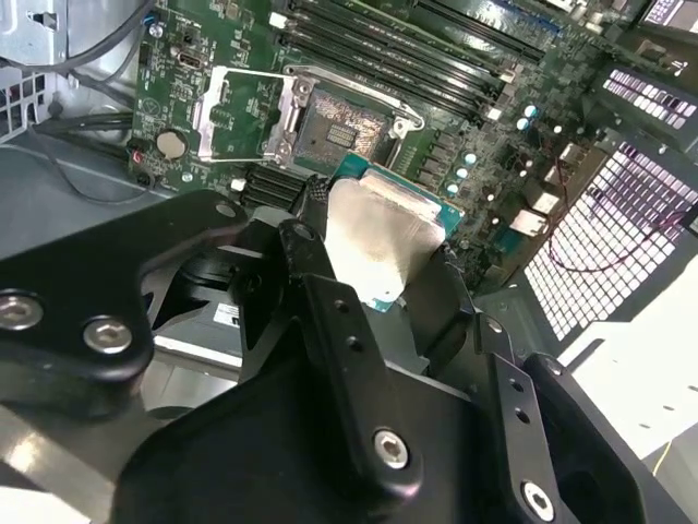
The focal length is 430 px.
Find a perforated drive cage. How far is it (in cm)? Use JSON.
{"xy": [634, 197], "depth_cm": 24.7}
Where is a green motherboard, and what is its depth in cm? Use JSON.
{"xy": [456, 93], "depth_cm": 28.9}
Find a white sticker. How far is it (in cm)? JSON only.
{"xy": [226, 316], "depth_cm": 26.7}
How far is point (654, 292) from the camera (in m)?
0.209
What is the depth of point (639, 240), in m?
0.232
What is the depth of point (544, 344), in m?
0.280
